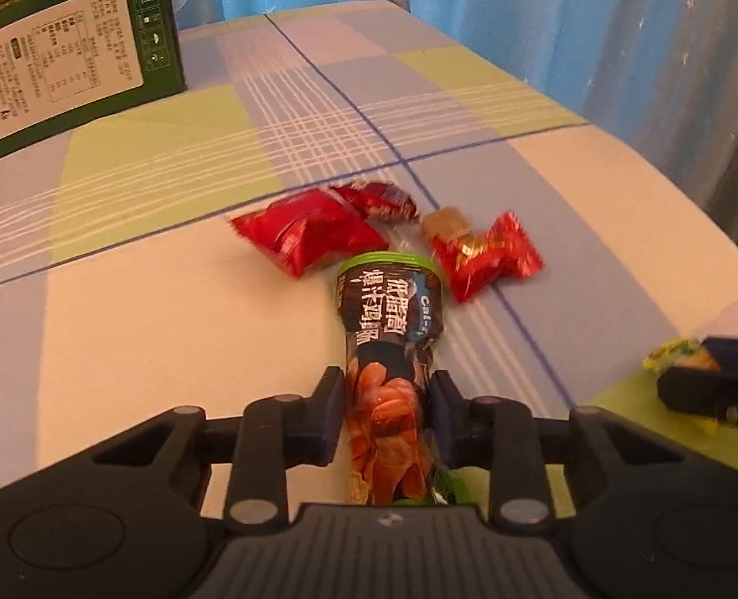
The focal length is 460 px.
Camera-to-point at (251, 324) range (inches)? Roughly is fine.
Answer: It's about 8 inches away.
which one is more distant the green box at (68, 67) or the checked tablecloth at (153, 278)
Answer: I'd go with the green box.
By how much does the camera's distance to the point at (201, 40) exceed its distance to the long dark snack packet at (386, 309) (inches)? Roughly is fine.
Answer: Approximately 11 inches.
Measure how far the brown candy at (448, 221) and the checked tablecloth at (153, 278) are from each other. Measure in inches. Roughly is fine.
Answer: Close to 6 inches.
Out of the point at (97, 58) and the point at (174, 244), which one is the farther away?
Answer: The point at (97, 58) lies farther out.
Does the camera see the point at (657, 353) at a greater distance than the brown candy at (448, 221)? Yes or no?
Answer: no
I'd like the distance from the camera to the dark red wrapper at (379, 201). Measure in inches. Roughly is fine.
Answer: Approximately 8 inches.
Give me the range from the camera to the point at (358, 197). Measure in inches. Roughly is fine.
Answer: 8 inches or so.
